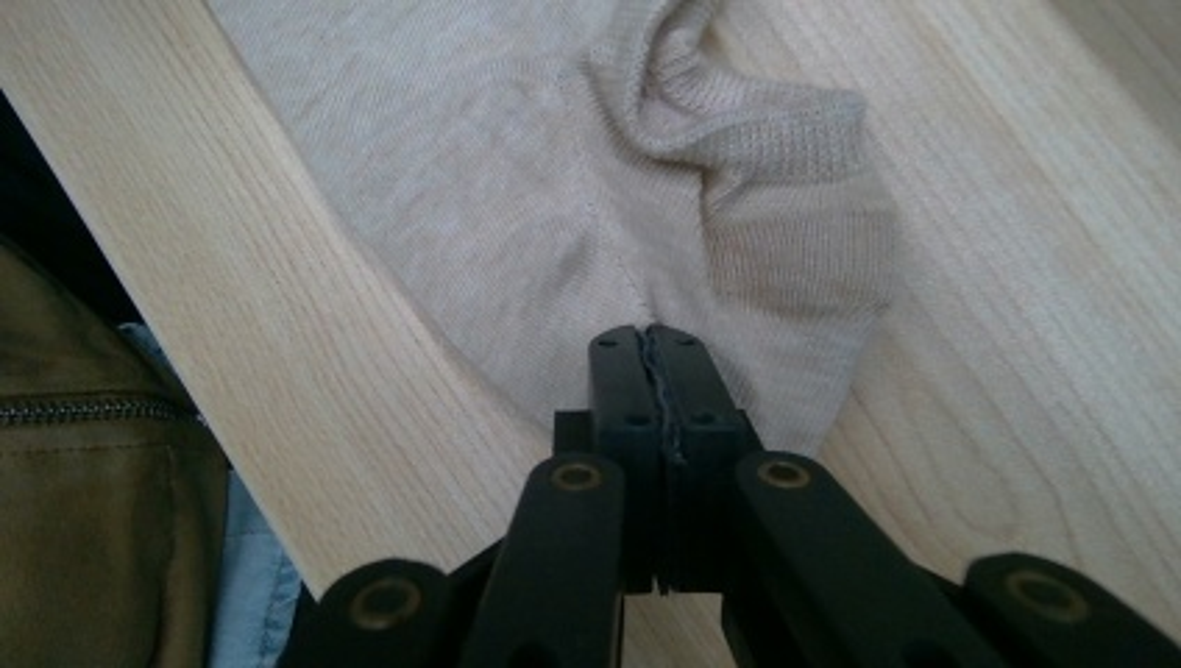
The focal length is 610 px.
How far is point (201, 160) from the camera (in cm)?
12.8
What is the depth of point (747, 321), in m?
0.109
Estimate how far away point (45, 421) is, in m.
0.163
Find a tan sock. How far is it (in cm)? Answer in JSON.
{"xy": [589, 187], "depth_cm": 11.5}
